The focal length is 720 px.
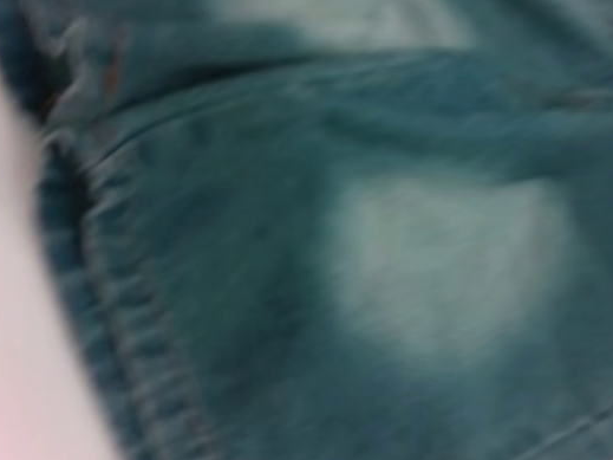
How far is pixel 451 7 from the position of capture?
15.80 inches

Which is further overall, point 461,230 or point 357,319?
point 461,230

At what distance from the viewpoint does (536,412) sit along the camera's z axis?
0.331 meters

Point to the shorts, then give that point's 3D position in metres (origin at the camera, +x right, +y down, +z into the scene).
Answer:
[421,258], at (0.051, 0.013, 0.320)

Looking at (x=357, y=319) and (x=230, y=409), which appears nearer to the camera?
(x=230, y=409)

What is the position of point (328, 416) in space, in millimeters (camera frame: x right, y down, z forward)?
(8, 69, 265)

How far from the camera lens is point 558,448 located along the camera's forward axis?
0.331m

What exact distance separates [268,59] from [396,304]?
4.47 inches

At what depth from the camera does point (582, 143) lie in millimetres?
398

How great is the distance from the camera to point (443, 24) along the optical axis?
392 mm

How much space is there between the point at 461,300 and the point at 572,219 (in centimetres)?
10.3

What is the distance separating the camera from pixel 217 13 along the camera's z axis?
0.998 ft

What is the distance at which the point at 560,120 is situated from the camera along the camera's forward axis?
0.381 m

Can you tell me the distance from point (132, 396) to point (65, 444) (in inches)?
0.94

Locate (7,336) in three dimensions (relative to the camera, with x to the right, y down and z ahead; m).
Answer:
(-0.088, 0.032, 0.216)

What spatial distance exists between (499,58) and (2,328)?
30.5 centimetres

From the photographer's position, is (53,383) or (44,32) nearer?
(53,383)

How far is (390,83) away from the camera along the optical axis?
0.328m
